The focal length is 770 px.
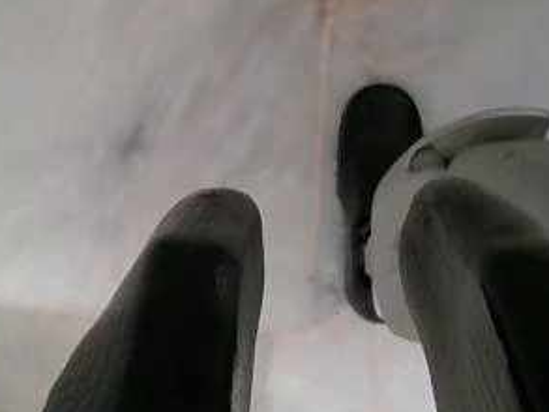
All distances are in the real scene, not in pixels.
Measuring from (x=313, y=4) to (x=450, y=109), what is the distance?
0.146 m

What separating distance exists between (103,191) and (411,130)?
271 millimetres

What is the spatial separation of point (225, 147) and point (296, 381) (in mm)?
216

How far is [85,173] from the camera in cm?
66.9

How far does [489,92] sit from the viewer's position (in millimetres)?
639

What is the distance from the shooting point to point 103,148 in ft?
2.182

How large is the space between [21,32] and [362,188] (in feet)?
1.058

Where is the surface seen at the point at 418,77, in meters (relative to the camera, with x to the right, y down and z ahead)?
(0.122, -0.109, 0.640)

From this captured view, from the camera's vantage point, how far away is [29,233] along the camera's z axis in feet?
2.234

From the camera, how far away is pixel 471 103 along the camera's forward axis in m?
0.642

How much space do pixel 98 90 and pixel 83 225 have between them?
0.120 meters

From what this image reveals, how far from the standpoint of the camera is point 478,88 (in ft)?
2.097

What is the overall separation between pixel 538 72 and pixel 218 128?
0.904 feet

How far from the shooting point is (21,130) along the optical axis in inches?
26.25

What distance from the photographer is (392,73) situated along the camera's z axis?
641 mm

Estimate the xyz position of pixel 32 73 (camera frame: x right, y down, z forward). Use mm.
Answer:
(-210, -115, 659)

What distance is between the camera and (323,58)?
0.643 m

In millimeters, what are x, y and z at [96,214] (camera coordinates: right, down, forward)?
(-157, 7, 674)
